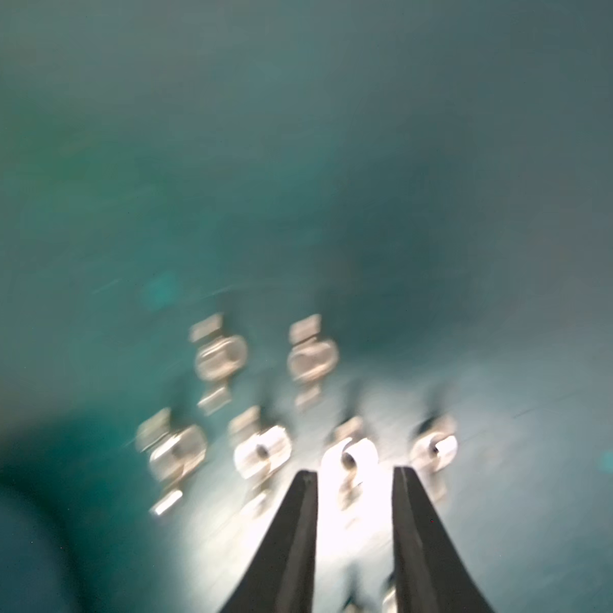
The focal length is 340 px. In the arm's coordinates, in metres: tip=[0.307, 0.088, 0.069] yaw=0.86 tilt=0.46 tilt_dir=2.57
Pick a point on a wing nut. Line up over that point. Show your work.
Wing nut: at (358, 451)
Spot straight below the gripper: (341, 422)
Gap right in the picture ≈ 0.008 m
Gap up in the picture ≈ -0.012 m
Picture right, in the arm's axes = (cos(yaw), sin(yaw)) = (cos(0.86), sin(0.86)) = (0.652, 0.758)
Picture up, in the arm's axes = (-sin(yaw), cos(yaw)) = (-0.758, 0.652)
Move = gap right * picture right + gap up * picture up = 0.008 * (0.652, 0.758) + (-0.012) * (-0.758, 0.652) = (0.014, -0.002) m
Goal = tip + move = (0.307, 0.088) + (0.014, -0.002) = (0.321, 0.086) m
Distance to move = sqrt(0.014^2 + (-0.002)^2) = 0.014 m
Lined up to begin with (within 0.02 m)? 0.014 < 0.02, so yes
